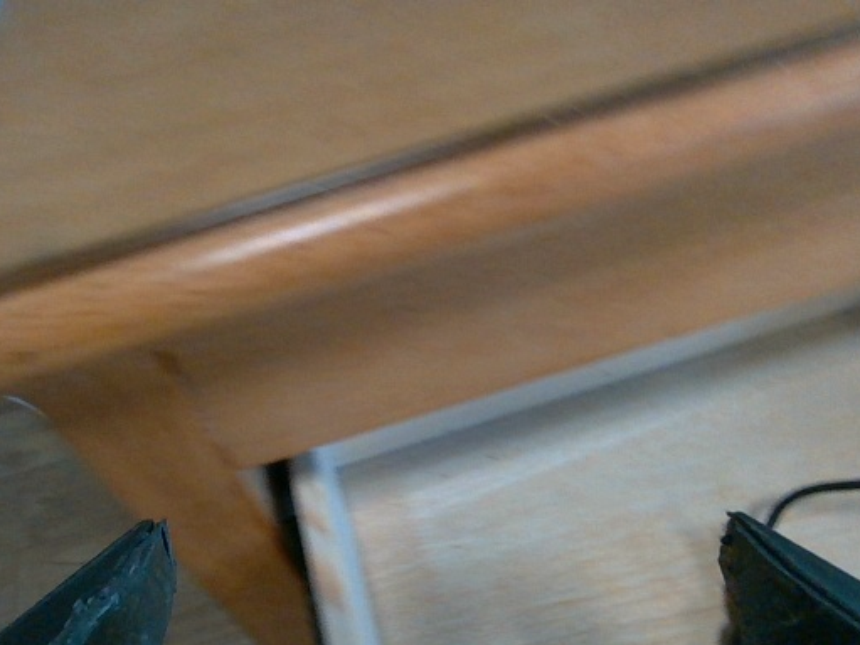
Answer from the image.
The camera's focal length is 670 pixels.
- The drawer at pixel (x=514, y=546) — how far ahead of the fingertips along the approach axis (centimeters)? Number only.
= 16.4
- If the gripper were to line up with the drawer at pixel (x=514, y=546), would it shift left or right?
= right
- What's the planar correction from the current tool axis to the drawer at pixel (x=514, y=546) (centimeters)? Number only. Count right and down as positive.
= (5.9, 14.2)
